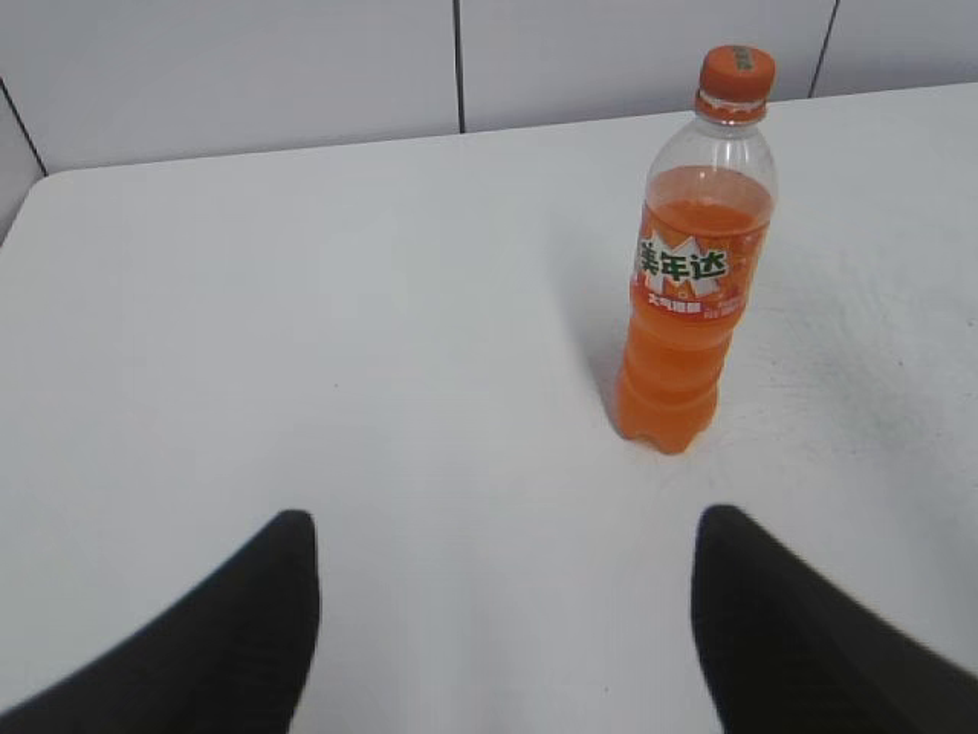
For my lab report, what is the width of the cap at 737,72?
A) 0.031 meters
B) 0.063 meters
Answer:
A) 0.031 meters
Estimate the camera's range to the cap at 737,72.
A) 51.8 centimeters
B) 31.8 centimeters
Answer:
B) 31.8 centimeters
